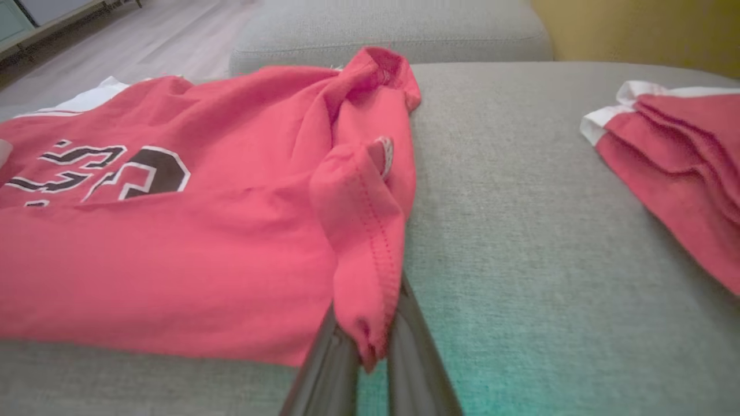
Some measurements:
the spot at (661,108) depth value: 5.8 inches
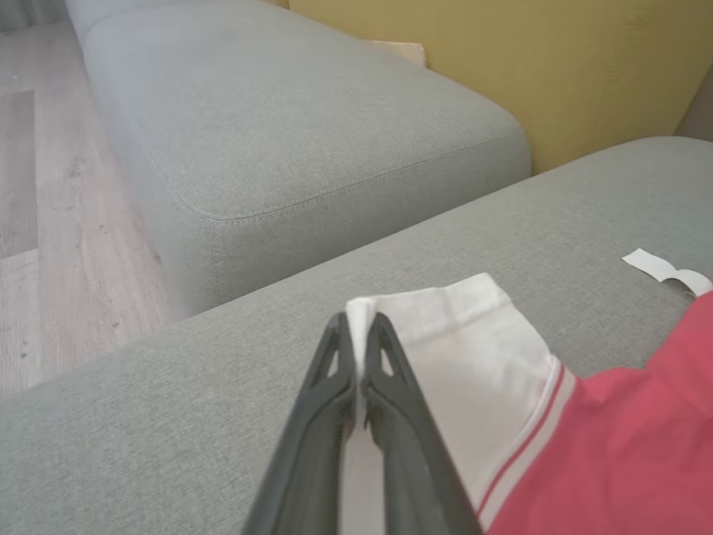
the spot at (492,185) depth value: 24.3 inches
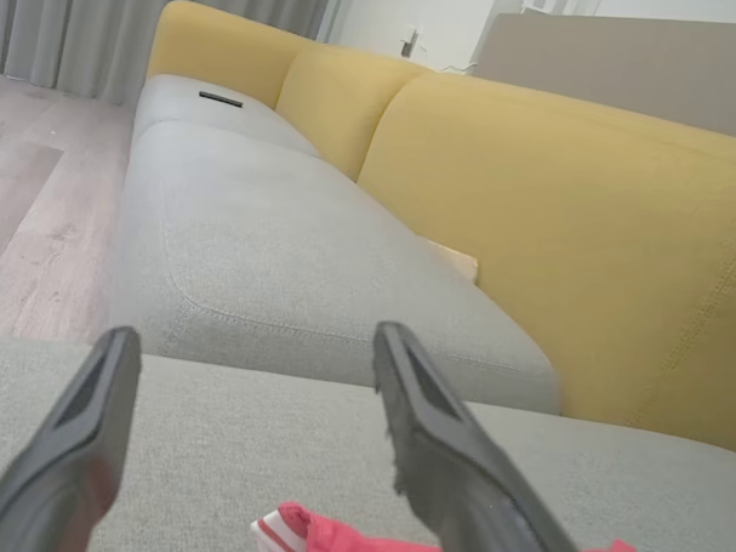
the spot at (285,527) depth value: 10.3 inches
